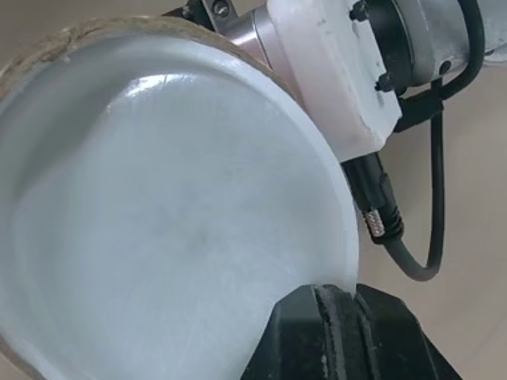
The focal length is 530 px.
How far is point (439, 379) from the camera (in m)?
0.068
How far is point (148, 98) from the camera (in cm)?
9.6
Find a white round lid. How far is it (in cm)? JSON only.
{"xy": [147, 192], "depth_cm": 10.3}
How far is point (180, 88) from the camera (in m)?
0.096
